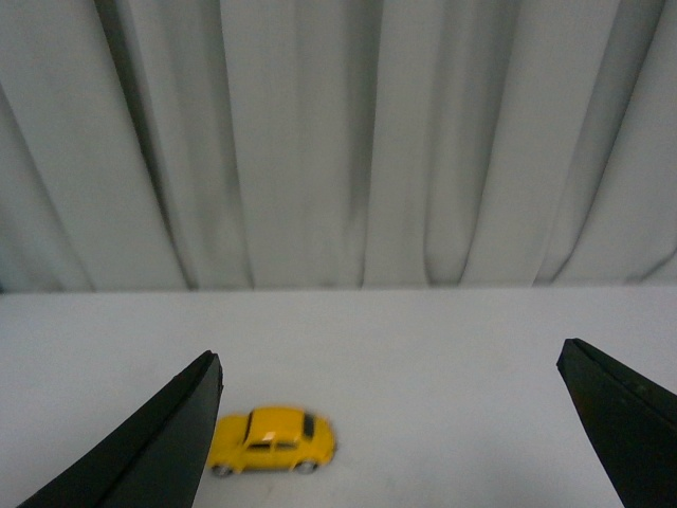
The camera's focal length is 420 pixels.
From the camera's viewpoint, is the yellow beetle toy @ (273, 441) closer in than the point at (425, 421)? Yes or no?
Yes.
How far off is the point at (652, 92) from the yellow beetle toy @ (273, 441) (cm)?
46 cm
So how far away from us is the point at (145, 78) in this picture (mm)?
419 mm, roughly.
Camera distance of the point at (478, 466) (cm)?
35 cm, roughly.
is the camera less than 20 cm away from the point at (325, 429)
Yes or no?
No.
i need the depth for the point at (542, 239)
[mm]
It's roughly 493 mm from the lens.
